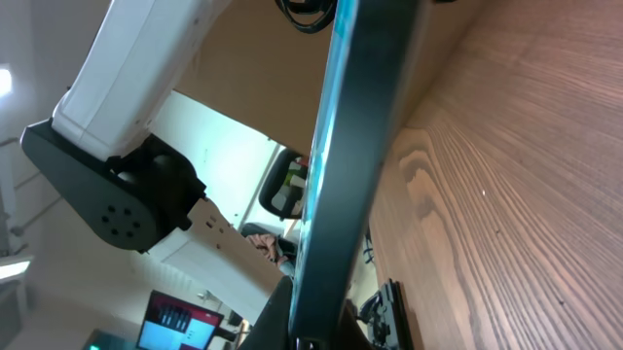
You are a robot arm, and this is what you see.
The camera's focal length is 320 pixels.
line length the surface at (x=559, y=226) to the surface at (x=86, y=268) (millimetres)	3915
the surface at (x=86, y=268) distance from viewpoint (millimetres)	3174
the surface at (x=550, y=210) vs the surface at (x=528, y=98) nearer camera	surface at (x=550, y=210)
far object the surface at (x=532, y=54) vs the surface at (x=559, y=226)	surface at (x=532, y=54)
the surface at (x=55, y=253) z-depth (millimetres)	3119
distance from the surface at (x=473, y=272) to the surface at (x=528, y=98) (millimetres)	239
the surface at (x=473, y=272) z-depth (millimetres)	373
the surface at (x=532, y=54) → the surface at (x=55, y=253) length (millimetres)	4018
